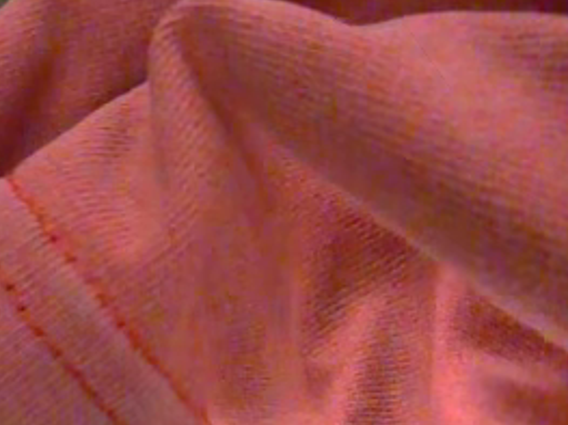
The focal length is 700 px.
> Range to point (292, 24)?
8.7 cm
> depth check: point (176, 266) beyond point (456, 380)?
No
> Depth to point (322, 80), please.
8.6 cm
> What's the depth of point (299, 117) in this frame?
8.8 cm
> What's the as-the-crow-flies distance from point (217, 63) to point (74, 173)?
2.2 cm
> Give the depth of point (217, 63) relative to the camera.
8.9 cm
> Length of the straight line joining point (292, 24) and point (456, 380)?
5.8 cm
